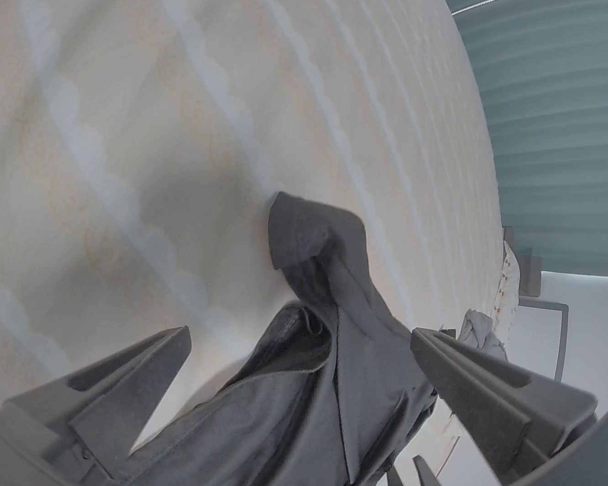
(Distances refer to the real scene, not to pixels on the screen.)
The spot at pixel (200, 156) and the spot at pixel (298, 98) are 82 mm apart.
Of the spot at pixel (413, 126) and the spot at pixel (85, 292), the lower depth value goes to the spot at pixel (85, 292).
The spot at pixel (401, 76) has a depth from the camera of 237 mm.
